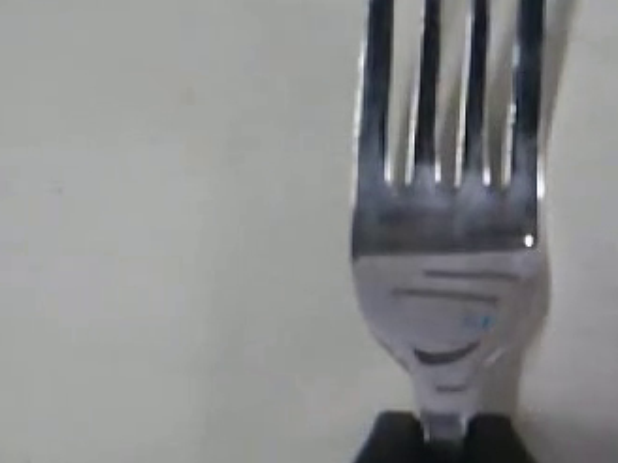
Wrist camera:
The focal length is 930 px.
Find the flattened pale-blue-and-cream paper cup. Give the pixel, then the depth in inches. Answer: not found
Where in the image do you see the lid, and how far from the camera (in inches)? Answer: lid not found
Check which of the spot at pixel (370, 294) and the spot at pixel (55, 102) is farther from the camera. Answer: spot at pixel (55, 102)
